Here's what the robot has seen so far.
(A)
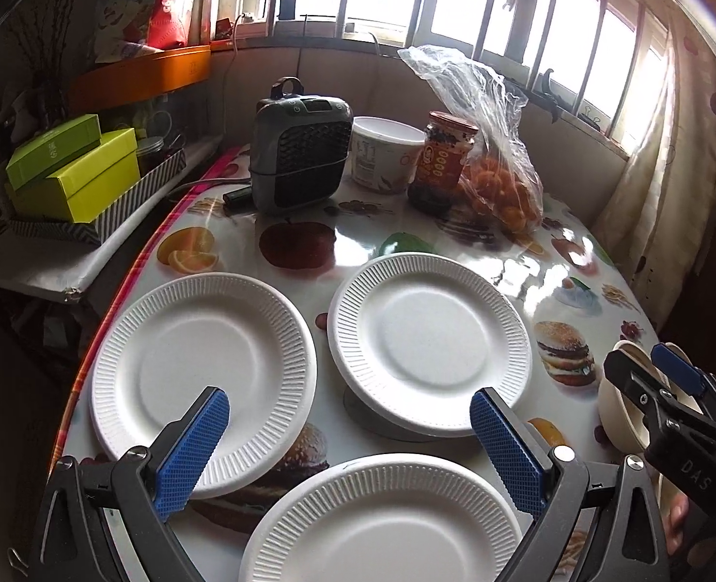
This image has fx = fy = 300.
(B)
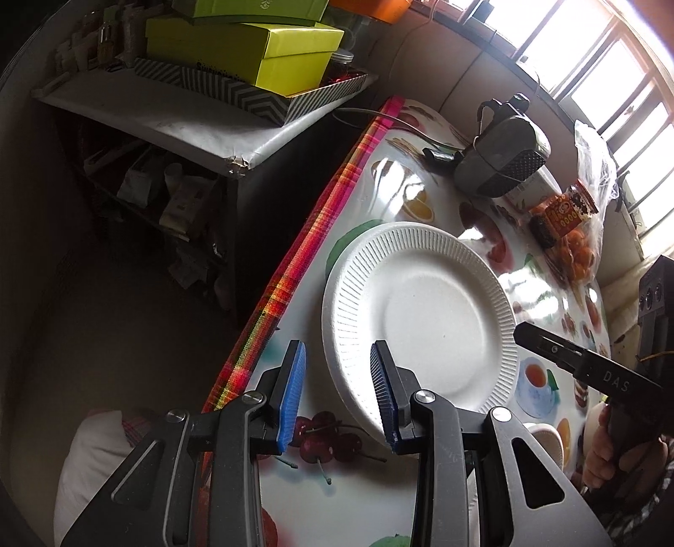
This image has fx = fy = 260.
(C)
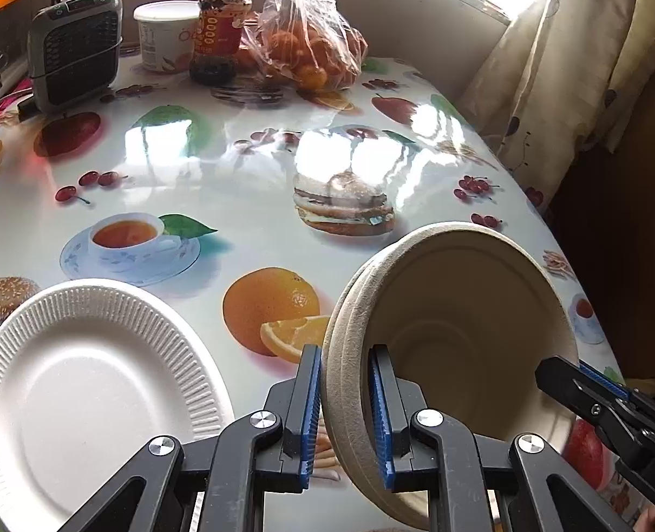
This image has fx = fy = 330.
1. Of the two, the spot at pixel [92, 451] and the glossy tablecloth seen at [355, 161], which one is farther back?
The glossy tablecloth seen at [355, 161].
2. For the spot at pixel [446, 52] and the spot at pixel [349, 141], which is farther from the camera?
The spot at pixel [446, 52].
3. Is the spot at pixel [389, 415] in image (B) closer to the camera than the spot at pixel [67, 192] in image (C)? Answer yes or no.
Yes.
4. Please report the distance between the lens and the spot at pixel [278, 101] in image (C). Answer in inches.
14.5 inches.
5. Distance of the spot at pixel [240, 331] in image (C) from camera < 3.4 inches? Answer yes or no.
No.
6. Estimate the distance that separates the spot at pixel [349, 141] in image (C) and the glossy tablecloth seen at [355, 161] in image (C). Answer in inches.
1.4 inches.
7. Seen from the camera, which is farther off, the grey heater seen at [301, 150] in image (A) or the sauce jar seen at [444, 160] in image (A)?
The sauce jar.
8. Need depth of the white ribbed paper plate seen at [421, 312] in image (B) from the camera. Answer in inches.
6.9 inches.
